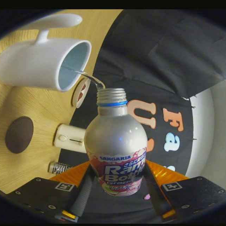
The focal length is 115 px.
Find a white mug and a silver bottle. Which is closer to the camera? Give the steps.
White mug: at (41, 62), depth ≈ 6.4 cm
Silver bottle: at (115, 137), depth ≈ 9.1 cm
Depths: 6.4 < 9.1
Answer: white mug
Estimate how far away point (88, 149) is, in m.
0.10
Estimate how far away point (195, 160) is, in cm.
111.0
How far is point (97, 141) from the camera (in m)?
0.09
